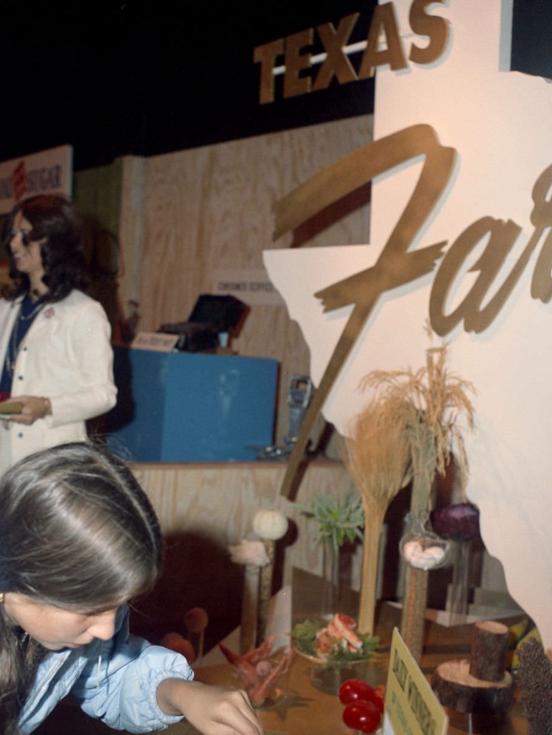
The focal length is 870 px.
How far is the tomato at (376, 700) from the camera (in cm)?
167.2
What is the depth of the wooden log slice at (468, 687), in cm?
179.5
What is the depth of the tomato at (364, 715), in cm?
158.6
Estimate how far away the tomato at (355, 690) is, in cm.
169.0
